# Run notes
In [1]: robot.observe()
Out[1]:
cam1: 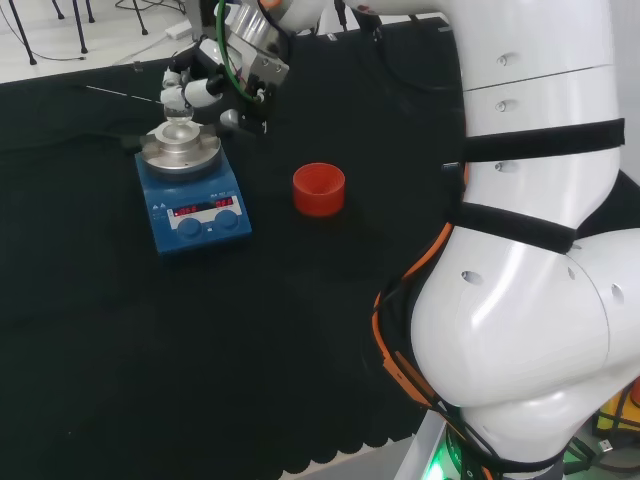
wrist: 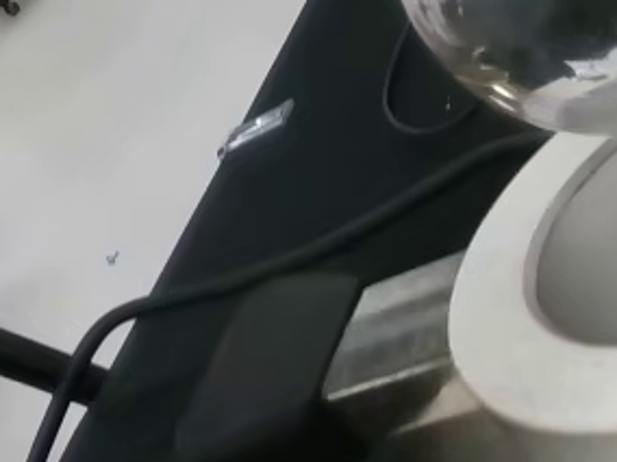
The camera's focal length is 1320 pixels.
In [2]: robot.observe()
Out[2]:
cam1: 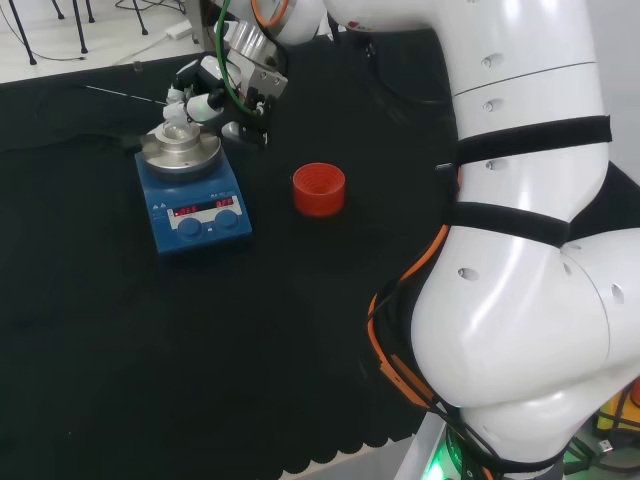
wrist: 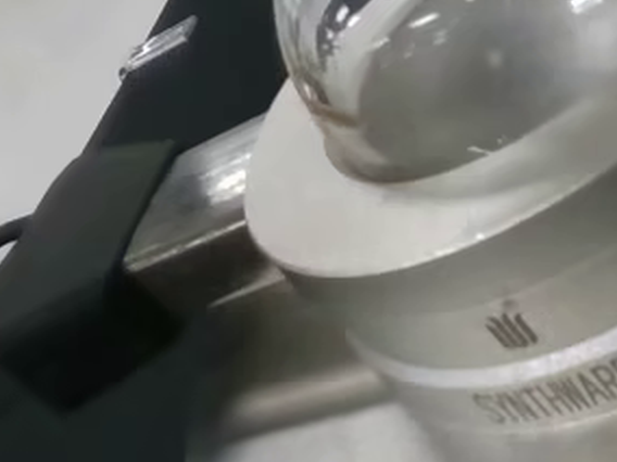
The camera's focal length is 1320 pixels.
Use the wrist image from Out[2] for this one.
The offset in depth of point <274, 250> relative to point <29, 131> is -3.1 metres.
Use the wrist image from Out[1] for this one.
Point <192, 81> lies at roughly 3.3 metres from the camera.
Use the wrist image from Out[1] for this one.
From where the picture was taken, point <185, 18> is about 3.8 metres away.
